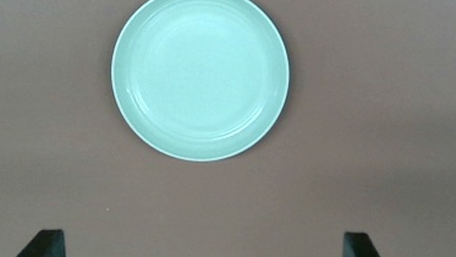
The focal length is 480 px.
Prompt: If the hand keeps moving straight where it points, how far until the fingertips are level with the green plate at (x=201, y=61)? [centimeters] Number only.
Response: 38.6

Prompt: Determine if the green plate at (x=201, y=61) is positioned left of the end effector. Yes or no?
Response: yes

